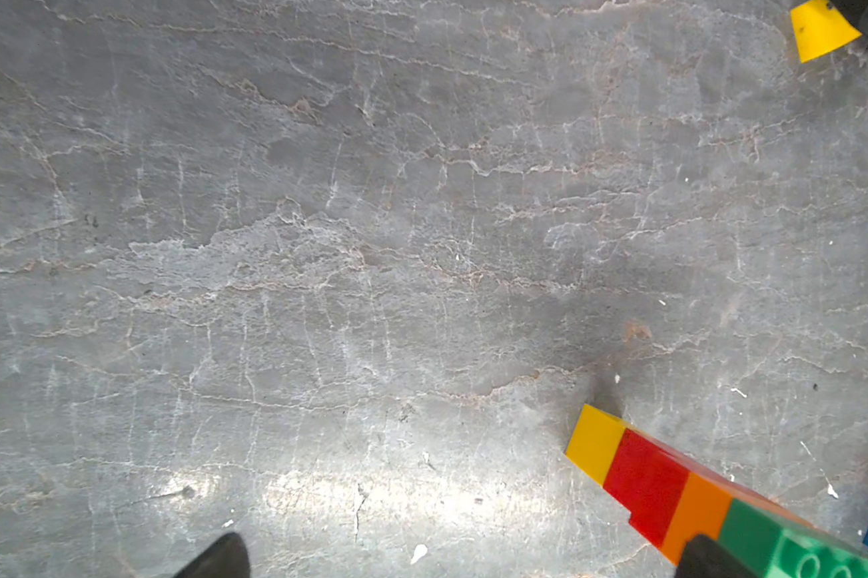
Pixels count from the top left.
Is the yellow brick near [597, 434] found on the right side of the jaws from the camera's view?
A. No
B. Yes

B

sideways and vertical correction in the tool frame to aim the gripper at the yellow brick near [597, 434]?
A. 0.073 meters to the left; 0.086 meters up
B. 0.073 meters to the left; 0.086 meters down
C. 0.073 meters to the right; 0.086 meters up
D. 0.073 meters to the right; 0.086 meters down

D

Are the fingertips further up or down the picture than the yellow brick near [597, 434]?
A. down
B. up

A

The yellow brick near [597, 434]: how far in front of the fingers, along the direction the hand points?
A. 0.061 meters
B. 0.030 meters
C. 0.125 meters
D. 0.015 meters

C

